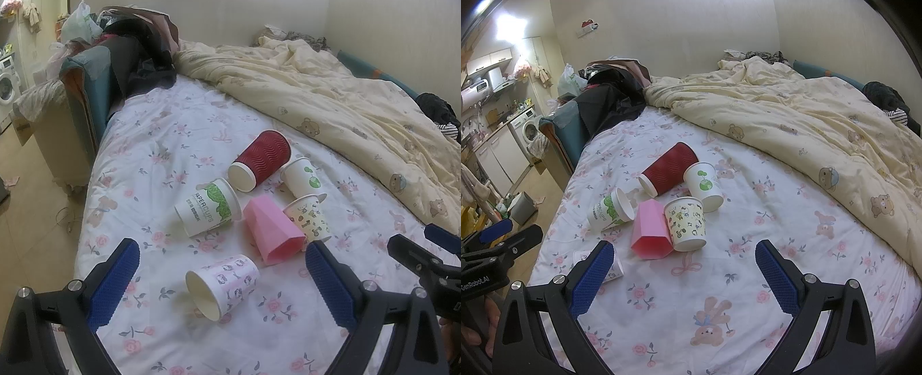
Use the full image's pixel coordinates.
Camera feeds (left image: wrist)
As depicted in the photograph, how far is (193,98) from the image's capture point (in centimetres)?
64.1

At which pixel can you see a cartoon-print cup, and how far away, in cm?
(311,216), 29.7 cm

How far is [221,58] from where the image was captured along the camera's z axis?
2.464 ft

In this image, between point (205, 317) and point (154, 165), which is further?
point (154, 165)

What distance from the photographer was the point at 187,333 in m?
0.208

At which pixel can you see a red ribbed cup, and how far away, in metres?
[262, 160], 0.384 metres

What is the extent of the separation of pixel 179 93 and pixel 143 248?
574 mm

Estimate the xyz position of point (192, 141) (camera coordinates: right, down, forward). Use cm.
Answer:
(-9.0, -10.9, 48.0)

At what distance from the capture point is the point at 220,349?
7.77 inches

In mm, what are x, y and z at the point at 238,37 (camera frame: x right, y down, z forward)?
(71, -1112, 1274)

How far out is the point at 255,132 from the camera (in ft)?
1.787

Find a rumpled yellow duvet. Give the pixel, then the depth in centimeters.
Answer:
(357, 107), 68.1 centimeters

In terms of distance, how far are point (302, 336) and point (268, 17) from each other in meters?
1.804

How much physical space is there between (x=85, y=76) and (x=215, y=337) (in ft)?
1.756

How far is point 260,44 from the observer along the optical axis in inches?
44.55

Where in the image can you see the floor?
(23, 223)

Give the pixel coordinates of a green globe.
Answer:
(314, 181)

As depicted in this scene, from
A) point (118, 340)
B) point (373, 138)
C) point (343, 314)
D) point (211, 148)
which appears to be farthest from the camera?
point (373, 138)

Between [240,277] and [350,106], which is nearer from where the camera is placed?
[240,277]

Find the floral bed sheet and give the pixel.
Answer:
(153,155)

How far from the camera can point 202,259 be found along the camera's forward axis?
0.286 meters

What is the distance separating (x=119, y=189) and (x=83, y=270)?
0.158 m

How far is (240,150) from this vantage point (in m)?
0.479
